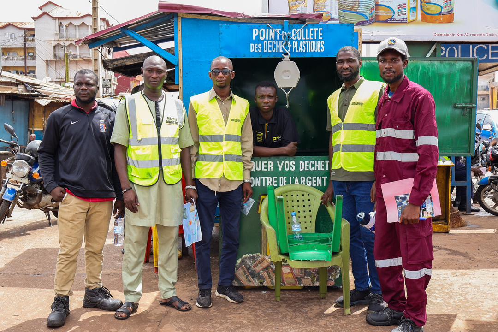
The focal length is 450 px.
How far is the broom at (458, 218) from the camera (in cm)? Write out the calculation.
Opposite edges: (452, 205), (452, 228)
Real span ≈ 37.9 cm
Apparent span = 228 - 205 = 23 px
Distance = focal length × real span / apparent span = 450 × 37.9 / 23 = 741.5 cm
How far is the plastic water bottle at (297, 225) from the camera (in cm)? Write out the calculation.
Opposite edges: (293, 211), (298, 239)
Real span ≈ 25.8 cm
Apparent span = √((298 - 293)² + (239 - 211)²) = 28 px
Distance = focal length × real span / apparent span = 450 × 25.8 / 28 = 414.6 cm
